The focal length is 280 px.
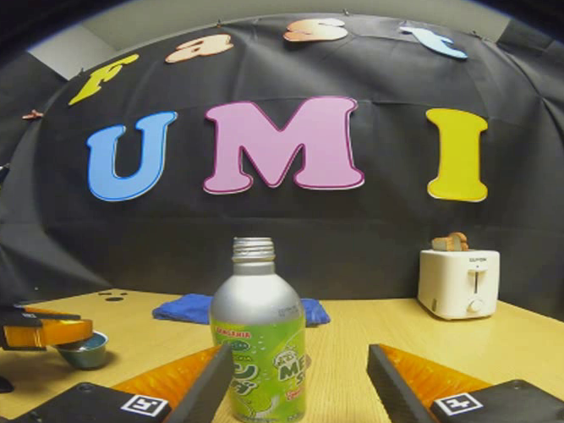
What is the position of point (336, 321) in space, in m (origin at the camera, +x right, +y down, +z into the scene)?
(0.096, 0.219, 0.436)

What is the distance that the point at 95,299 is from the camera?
21.94 inches

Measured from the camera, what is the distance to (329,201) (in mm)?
582

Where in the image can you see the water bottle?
(260, 337)

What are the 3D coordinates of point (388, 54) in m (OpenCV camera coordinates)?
(0.270, -0.499, 0.578)

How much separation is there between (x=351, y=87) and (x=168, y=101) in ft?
1.527

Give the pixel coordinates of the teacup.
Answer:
(83, 352)

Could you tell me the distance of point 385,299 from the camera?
559 mm

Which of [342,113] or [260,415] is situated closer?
[260,415]

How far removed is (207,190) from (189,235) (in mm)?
127

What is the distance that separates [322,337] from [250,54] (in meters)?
0.762

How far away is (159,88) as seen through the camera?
635 millimetres

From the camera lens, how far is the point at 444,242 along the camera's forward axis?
1.589 ft

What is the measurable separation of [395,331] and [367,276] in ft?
0.698

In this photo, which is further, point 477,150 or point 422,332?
point 477,150

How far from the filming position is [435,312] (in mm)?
401

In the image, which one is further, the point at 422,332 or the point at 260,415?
the point at 422,332

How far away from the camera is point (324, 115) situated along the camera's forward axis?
0.583m

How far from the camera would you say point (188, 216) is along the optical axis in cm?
61.9
